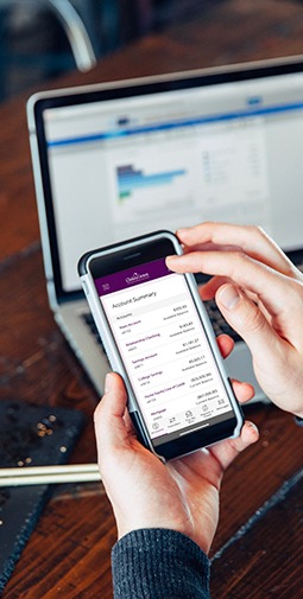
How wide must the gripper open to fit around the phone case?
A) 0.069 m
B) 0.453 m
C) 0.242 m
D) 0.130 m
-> A
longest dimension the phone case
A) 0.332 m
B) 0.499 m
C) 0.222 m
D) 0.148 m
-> D
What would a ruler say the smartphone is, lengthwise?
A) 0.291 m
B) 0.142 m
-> B
